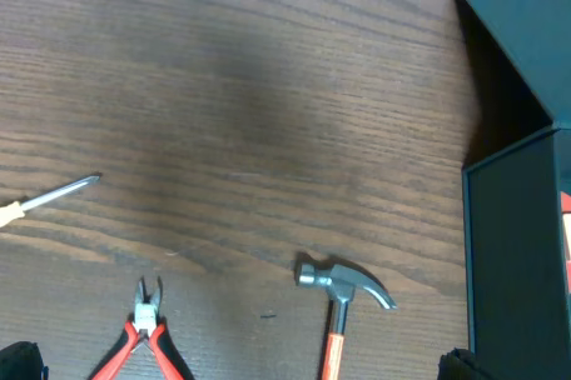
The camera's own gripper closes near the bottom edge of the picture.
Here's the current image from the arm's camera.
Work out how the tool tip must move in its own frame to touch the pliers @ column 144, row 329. 6.0 centimeters left, then 9.6 centimeters down, then 12.6 centimeters forward.
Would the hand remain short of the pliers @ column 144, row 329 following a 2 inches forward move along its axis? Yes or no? Yes.
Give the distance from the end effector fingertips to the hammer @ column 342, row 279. 18.2 centimeters.
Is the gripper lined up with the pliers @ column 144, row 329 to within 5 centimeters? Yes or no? No.
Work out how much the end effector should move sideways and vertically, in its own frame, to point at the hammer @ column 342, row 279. 6.5 centimeters right, then 7.6 centimeters down.
